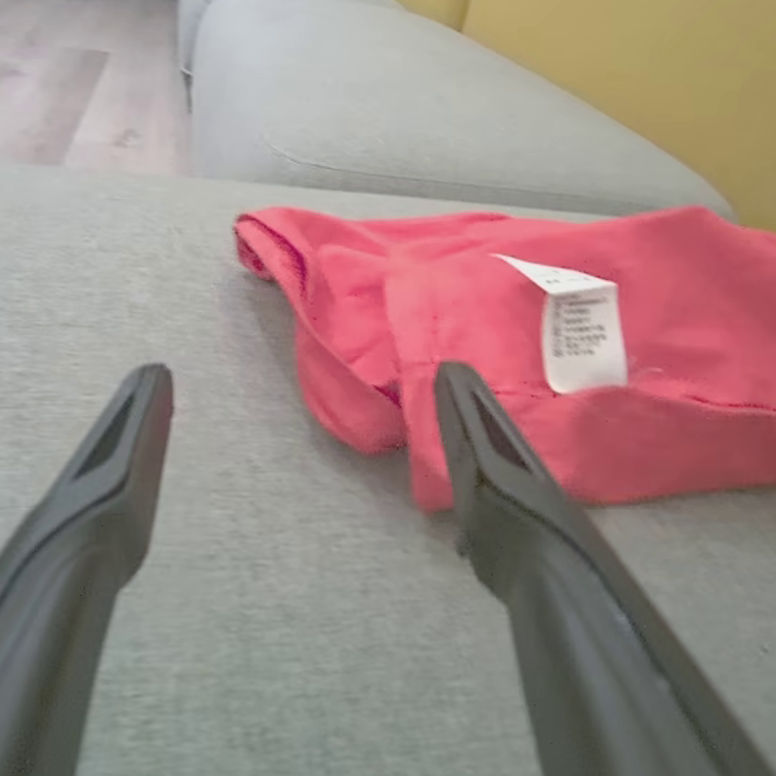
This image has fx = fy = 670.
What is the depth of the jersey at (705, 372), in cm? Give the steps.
Actual span ≈ 9.3 cm
Opposite edges: (693, 492), (722, 219)
Span in the image = √((722 - 693)² + (492 - 219)²) = 275 px
Distance from the camera = focal length × actual span / span in the image = 670 × 9.3 / 275 = 22.7 cm
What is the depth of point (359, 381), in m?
0.20
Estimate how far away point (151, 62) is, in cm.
221.3
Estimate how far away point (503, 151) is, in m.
0.68
